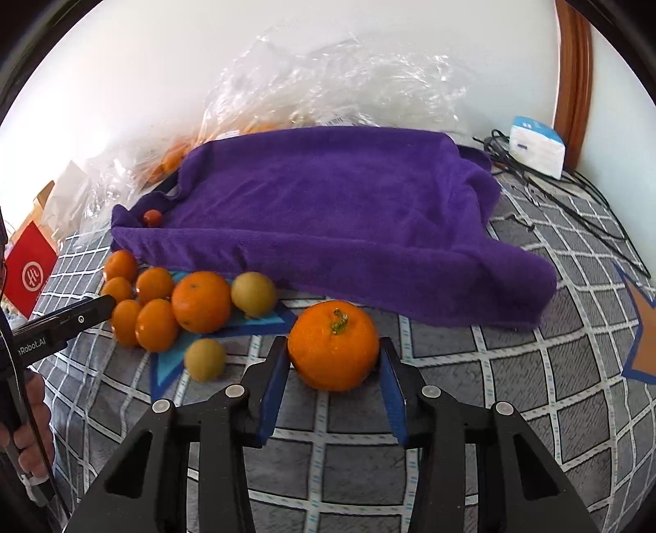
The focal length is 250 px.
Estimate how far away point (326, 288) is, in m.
0.148
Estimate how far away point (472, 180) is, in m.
0.157
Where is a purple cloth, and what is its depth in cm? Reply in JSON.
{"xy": [374, 217], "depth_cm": 18.9}
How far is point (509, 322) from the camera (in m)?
0.119
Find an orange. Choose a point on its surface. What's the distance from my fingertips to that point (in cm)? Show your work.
Where the fingertips would meet: pixel (334, 349), depth ≈ 12.9 cm
Orange: pixel (333, 339), depth ≈ 9.8 cm
Ahead = object depth − fingertip depth = 9.8 − 12.9 = -3.1 cm
Right of the fingertips ≈ -0.1 cm
Down from the fingertips ≈ -1.3 cm
Distance = √(ahead² + right² + down²) = √((-3.1)² + (-0.1)² + (-1.3)²) = 3.4 cm
